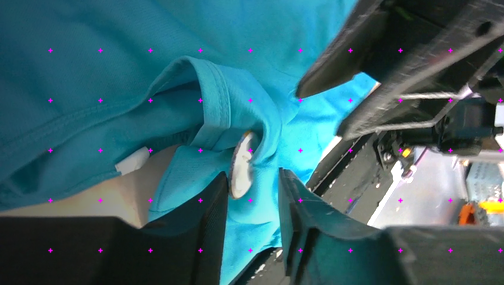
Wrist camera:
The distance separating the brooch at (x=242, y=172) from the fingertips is 9mm.
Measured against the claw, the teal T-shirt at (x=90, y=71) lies left.
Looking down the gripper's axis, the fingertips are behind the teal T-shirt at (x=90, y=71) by 61mm.
